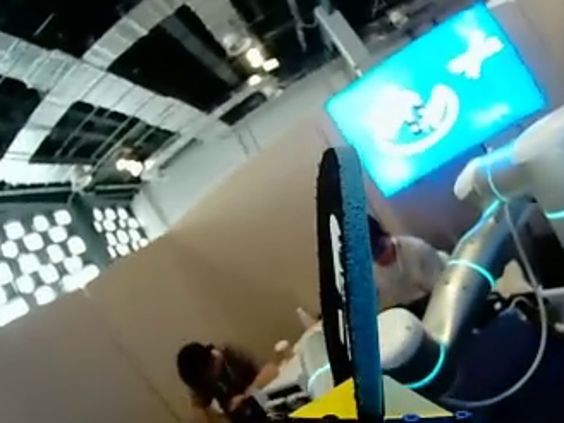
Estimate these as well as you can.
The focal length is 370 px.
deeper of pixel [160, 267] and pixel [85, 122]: Pixel [85, 122]
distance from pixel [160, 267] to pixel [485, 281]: 2.54 metres
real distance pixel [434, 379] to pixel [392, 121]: 1.58 metres
